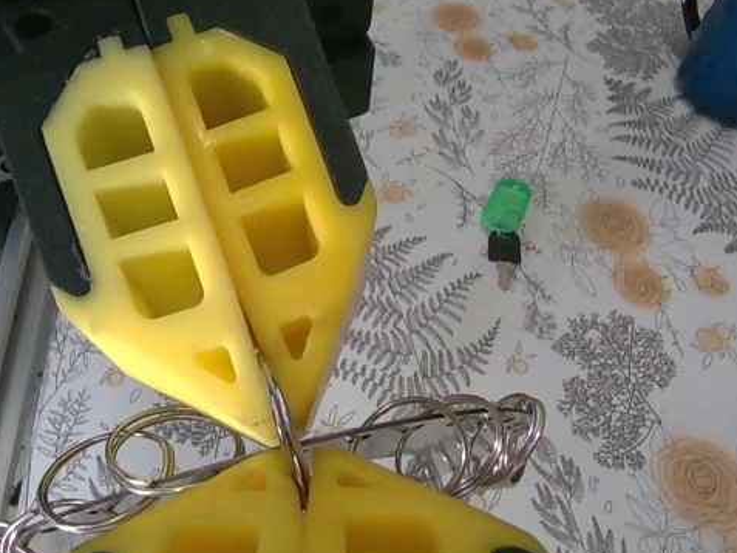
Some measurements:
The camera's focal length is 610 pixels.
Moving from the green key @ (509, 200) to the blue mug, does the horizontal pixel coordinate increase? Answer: yes
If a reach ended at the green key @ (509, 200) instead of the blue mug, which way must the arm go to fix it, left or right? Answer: right
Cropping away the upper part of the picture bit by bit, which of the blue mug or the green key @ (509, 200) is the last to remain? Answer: the green key
